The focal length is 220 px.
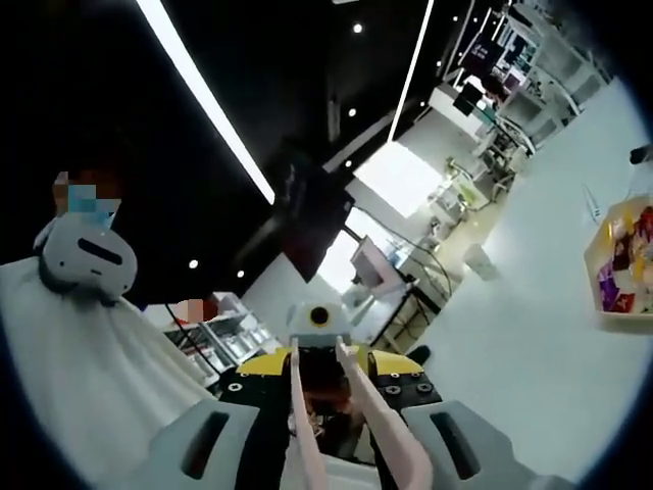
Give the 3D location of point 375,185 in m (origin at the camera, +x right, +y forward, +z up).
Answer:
(1.106, 5.034, 1.656)

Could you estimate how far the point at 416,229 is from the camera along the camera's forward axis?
15.616ft

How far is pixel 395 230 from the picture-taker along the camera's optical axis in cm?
483.5

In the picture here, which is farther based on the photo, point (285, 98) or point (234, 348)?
point (285, 98)

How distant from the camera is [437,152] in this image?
190.67 inches

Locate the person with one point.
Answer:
[82,346]

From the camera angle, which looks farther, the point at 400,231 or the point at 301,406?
the point at 400,231

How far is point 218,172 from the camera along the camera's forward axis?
2.375 meters

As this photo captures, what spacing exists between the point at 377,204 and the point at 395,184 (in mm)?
724

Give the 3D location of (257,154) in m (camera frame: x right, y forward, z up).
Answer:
(-1.060, 2.777, 1.425)

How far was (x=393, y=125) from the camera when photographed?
449.7 cm

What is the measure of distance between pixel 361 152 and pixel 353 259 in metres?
4.882

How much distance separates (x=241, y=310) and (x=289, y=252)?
2.445 metres

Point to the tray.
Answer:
(593, 288)

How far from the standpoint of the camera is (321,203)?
0.700 metres

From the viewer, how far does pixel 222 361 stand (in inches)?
65.31

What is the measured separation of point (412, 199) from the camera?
4.842 meters

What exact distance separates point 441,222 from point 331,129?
306.4cm

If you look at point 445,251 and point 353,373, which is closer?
point 353,373
